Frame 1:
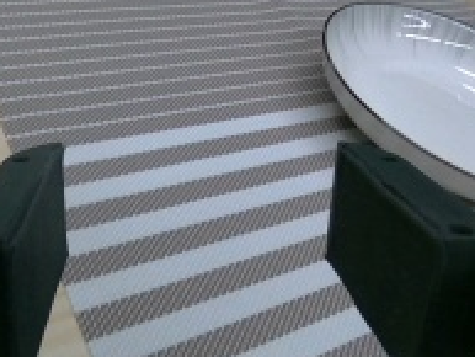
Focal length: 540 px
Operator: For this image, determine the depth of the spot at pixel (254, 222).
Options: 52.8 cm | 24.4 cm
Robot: 24.4 cm
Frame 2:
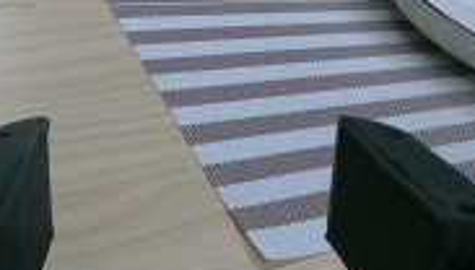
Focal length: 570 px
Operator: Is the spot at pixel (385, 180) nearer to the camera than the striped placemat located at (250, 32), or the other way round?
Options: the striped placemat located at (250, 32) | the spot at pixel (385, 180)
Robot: the spot at pixel (385, 180)
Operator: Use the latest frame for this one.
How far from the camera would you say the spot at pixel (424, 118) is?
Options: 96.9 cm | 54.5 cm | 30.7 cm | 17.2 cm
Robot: 30.7 cm
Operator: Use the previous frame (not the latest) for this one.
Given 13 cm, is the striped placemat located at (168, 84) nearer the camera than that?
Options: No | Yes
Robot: No
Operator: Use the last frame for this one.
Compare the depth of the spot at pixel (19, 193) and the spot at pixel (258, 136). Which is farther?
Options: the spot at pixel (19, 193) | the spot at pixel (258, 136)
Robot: the spot at pixel (258, 136)
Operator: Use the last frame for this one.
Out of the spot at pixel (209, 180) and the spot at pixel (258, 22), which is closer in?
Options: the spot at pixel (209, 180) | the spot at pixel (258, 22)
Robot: the spot at pixel (209, 180)
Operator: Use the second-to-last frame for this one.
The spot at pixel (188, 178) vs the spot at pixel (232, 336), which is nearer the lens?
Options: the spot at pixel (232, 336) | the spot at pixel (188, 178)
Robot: the spot at pixel (232, 336)
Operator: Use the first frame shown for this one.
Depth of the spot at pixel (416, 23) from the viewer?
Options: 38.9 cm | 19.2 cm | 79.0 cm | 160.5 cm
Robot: 38.9 cm
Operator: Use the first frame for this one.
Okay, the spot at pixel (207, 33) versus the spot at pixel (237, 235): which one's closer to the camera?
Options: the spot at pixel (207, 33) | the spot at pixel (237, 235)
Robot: the spot at pixel (237, 235)
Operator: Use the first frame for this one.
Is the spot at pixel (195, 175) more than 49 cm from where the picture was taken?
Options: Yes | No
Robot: No
